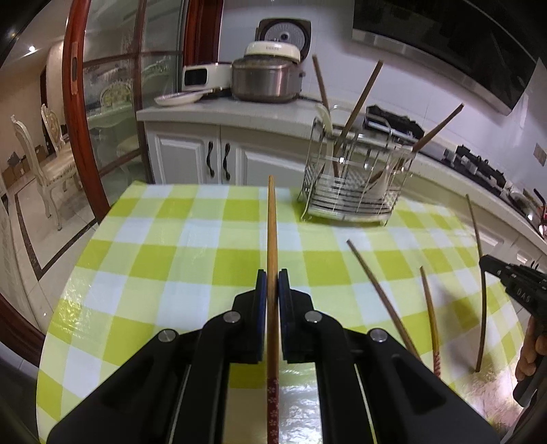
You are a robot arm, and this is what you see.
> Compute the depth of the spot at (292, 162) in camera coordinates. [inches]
It's about 22.7in away.
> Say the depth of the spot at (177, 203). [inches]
The depth is 13.2in.
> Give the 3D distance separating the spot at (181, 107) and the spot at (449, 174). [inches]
About 33.2in, straight-line.
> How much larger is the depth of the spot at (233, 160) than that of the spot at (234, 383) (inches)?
It's 19.2in deeper.
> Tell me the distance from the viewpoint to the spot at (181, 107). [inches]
Around 23.7in.
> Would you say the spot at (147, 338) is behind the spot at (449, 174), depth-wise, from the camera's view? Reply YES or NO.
NO
